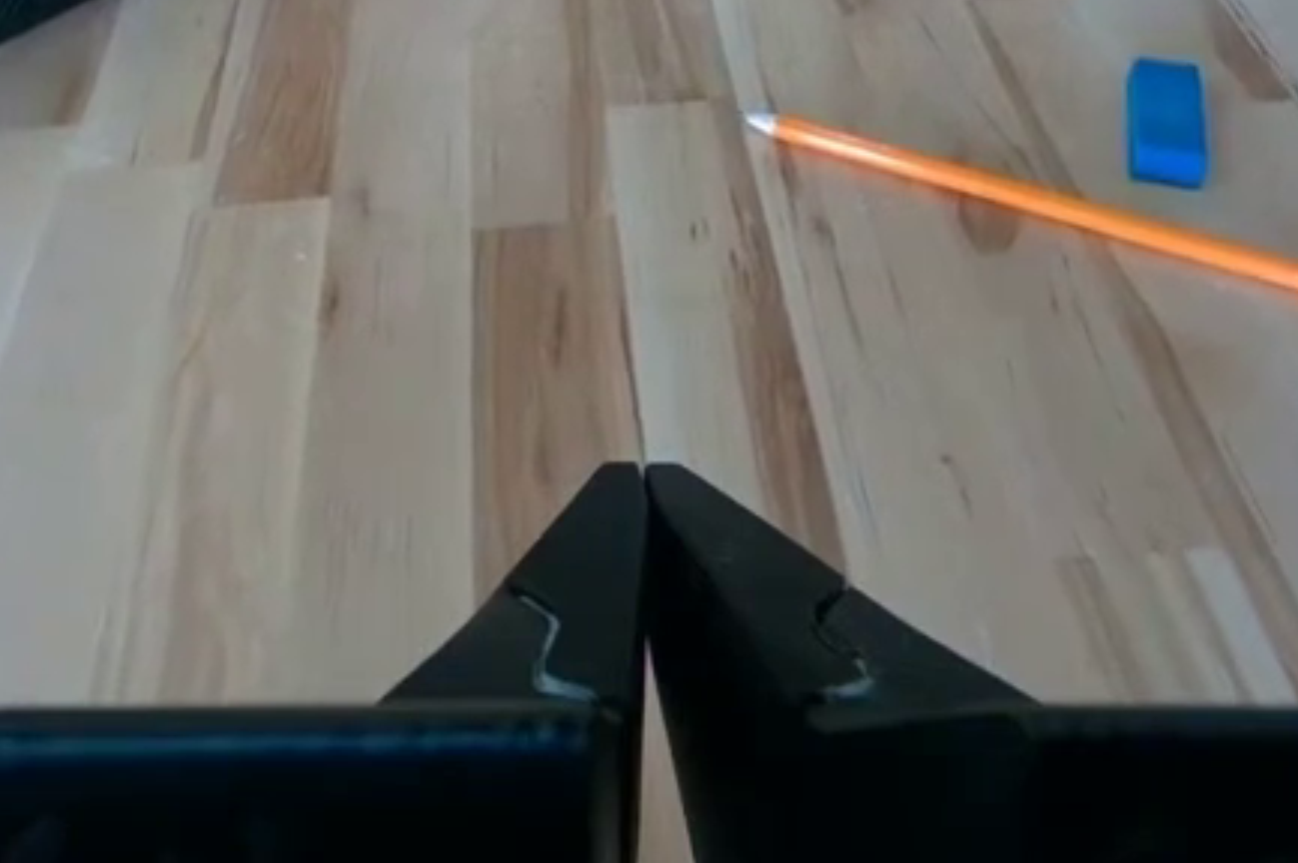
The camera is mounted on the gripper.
If a printer prints this photo starting from its top edge, which of the blue eraser at column 1167, row 82 or the orange pencil at column 1092, row 217 gets printed first?
1) the blue eraser
2) the orange pencil
1)
For the shortest reach from an image edge to the blue eraser at column 1167, row 82, should the arm enter from the right or left edge?
1) right
2) left
1)
